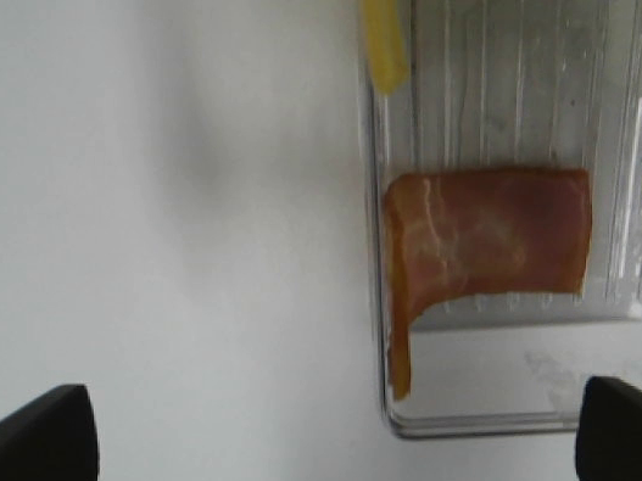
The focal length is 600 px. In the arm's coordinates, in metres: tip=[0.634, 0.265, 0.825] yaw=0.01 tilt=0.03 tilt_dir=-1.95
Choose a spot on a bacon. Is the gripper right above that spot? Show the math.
Bacon: at (485, 241)
Going straight down, the gripper lands at: (336, 254)
Gap right in the image ≈ 0.049 m
Gap up in the image ≈ 0.007 m
Image right, in the arm's axes = (cos(yaw), sin(yaw)) = (cos(0.01), sin(0.01)) = (1.000, 0.010)
Image up, in the arm's axes = (-sin(yaw), cos(yaw)) = (-0.010, 1.000)
Move = gap right × image right + gap up × image up = 0.049 × (1.000, 0.010) + 0.007 × (-0.010, 1.000) = (0.049, 0.007) m
Goal = tip + move = (0.634, 0.265) + (0.049, 0.007) = (0.683, 0.272) m
Length of the move = √(0.049² + 0.007²) = 0.049 m
Lined up (within 0.02 m)? 0.049 ≥ 0.02, so no
